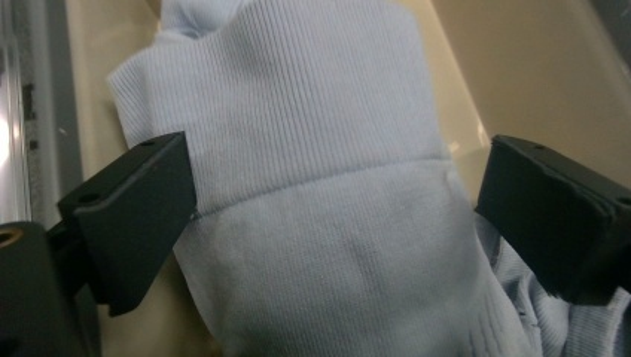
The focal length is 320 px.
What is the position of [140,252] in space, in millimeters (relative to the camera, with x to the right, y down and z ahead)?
(-37, 16, 69)

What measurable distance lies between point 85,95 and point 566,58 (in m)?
0.185

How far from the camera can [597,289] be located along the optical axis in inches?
2.52

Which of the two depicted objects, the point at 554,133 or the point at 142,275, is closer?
the point at 142,275

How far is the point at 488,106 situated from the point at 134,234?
0.187m

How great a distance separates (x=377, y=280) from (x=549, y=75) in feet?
0.436

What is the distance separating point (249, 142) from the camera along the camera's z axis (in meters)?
0.087

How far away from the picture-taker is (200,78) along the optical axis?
9.2 centimetres

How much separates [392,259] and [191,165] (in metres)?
0.058

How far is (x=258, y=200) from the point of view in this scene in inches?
3.54

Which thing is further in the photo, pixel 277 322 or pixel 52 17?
pixel 52 17

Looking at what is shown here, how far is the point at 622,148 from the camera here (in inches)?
4.74

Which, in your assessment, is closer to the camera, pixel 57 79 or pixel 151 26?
pixel 57 79

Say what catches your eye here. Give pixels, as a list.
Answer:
- garment (328, 185)

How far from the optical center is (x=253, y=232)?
3.59 inches

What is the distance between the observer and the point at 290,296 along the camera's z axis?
76mm

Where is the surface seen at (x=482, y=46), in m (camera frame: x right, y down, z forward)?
(0.092, -0.073, 0.177)

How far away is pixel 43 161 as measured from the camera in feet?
0.285
